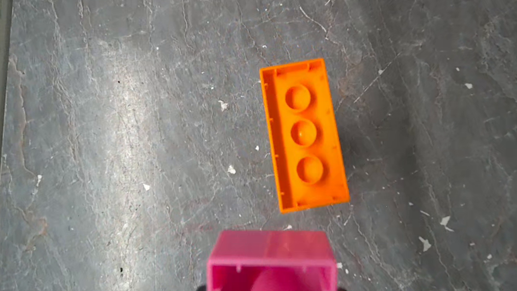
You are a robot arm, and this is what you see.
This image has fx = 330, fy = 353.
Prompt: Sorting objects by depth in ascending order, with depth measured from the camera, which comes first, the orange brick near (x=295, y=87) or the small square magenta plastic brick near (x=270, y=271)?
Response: The small square magenta plastic brick

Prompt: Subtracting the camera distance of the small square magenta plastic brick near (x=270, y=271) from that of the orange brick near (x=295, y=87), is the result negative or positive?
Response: Positive

